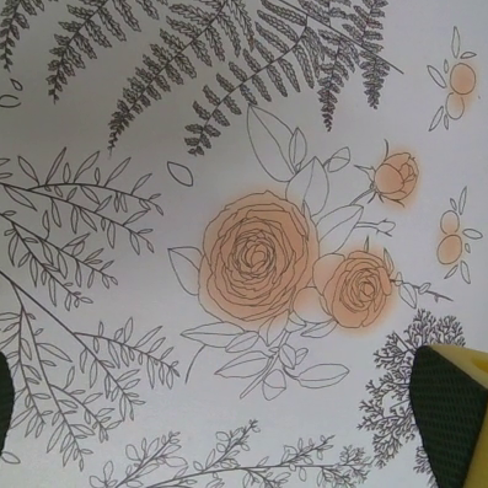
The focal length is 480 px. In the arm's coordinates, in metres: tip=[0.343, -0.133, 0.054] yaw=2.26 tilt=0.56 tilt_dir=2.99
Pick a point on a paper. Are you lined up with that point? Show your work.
Paper: at (198, 155)
Where the gripper would land: (146, 309)
Gap right in the picture ≈ 0.016 m
Gap up in the picture ≈ 0.041 m
Picture right, in the arm's axes = (cos(yaw), sin(yaw)) = (cos(2.26), sin(2.26)) = (-0.636, 0.772)
Picture up, in the arm's axes = (-sin(yaw), cos(yaw)) = (-0.772, -0.636)
Move = gap right × picture right + gap up × picture up = 0.016 × (-0.636, 0.772) + 0.041 × (-0.772, -0.636) = (-0.042, -0.014) m
Goal = tip + move = (0.343, -0.133) + (-0.042, -0.014) = (0.301, -0.147) m
Length of the move = √((-0.042)² + (-0.014)²) = 0.044 m
Lined up (within 0.02 m)? 0.044 ≥ 0.02, so no
